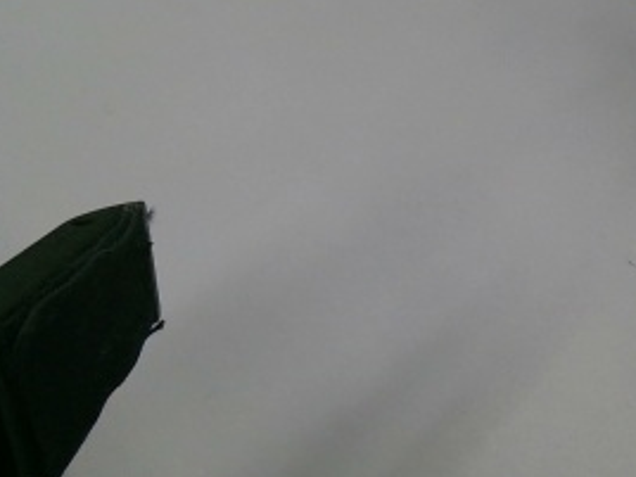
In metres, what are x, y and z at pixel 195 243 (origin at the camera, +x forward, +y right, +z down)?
(0.227, -0.052, 0.002)

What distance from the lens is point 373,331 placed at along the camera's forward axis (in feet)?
0.688

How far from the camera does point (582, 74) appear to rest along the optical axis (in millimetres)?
326

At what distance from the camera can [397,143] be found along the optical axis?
0.273 m

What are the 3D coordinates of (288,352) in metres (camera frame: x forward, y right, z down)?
(0.202, -0.011, 0.044)

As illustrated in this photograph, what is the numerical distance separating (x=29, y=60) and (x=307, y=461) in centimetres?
25.0

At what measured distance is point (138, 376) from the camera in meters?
0.193

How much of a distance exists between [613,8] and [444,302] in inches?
12.76

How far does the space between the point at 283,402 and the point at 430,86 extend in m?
0.205

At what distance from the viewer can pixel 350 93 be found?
0.293m

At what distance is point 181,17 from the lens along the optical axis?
32.0 cm

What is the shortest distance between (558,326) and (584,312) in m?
0.017

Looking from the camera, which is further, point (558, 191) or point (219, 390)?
point (558, 191)

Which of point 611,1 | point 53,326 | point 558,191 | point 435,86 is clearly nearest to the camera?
point 53,326

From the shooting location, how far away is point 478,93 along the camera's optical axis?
11.95 inches

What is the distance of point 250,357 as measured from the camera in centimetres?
20.0

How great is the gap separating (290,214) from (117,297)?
0.529 feet

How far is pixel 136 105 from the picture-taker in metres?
0.273

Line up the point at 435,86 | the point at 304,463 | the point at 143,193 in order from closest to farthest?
the point at 304,463, the point at 143,193, the point at 435,86

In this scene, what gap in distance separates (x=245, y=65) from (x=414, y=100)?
0.099 metres

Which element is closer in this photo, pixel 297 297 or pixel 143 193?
pixel 297 297

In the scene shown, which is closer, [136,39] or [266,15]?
[136,39]

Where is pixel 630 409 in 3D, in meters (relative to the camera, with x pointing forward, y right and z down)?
(0.197, 0.126, 0.069)
